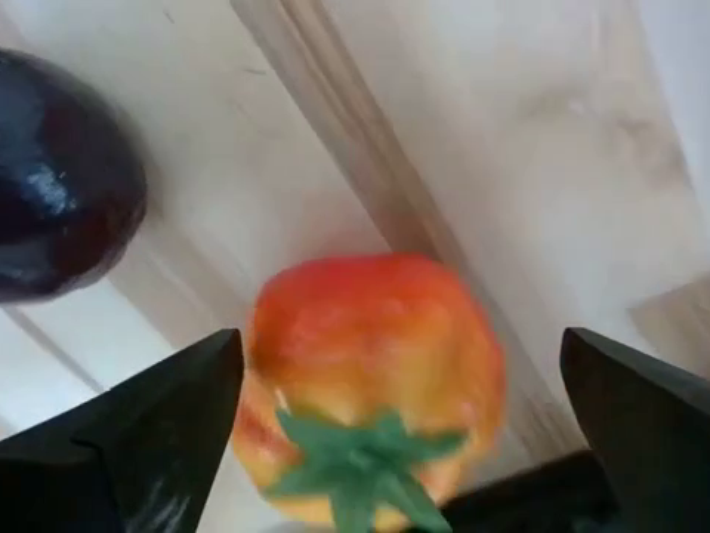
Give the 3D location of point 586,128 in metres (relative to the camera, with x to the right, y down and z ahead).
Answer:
(0.064, -0.038, 0.132)

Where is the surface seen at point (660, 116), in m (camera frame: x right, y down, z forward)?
(0.083, -0.041, 0.129)

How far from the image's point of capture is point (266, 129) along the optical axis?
5.41 inches

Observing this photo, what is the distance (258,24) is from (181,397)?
96 millimetres

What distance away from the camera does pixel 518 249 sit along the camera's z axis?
5.92 inches

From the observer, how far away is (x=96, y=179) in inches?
4.43

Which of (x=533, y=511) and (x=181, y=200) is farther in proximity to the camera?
(x=533, y=511)

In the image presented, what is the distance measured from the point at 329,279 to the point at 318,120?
46 millimetres

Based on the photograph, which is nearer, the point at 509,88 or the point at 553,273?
the point at 509,88

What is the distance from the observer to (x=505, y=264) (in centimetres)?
15.3

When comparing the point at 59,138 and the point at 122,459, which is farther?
the point at 59,138

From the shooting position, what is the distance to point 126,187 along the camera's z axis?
12.1 centimetres

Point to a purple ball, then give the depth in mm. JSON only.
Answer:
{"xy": [5, 171], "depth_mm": 98}

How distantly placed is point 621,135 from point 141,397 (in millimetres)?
134

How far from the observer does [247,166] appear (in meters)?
0.14

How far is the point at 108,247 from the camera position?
12.1 cm

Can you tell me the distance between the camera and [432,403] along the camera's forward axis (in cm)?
10.8

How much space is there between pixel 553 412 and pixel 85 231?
6.57 inches
